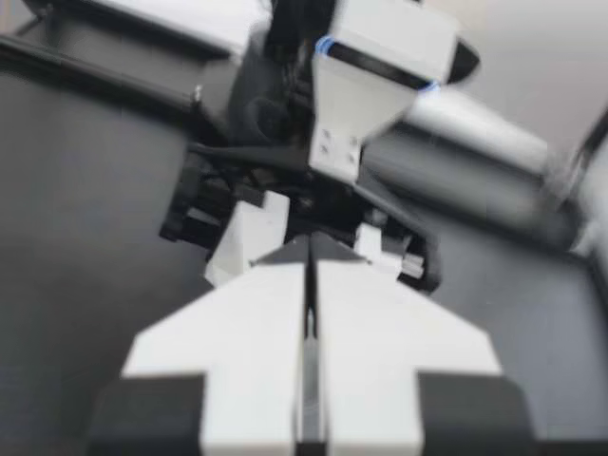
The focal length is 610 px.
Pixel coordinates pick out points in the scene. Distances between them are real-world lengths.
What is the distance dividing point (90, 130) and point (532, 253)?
46.5cm

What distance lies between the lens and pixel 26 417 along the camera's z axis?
0.340 meters

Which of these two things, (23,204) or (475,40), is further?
(475,40)

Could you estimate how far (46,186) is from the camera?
0.479 metres

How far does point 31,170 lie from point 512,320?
17.14 inches

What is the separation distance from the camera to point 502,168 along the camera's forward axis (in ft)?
2.395

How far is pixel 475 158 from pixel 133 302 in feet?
1.516

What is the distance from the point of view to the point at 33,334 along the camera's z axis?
38.0 cm

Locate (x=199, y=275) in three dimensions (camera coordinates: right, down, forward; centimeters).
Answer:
(-7.8, 2.9, 46.5)

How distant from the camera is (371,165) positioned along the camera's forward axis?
63.1cm

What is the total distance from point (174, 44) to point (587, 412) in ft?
1.847

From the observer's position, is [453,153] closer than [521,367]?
No

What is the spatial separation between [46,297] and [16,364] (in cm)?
5.5

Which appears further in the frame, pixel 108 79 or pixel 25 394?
pixel 108 79

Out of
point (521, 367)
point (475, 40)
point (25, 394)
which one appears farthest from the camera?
point (475, 40)

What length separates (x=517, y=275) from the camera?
0.608m

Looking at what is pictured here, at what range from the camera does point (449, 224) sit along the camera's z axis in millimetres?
633

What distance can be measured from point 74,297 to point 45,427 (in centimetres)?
9.8

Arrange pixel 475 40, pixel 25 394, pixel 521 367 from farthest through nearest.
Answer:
pixel 475 40
pixel 521 367
pixel 25 394

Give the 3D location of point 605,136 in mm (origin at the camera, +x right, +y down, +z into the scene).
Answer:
(344, -114, 684)

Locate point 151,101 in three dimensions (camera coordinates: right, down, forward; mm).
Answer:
(-148, -135, 599)

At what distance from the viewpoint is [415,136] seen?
28.11 inches

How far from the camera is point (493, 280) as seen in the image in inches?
23.16
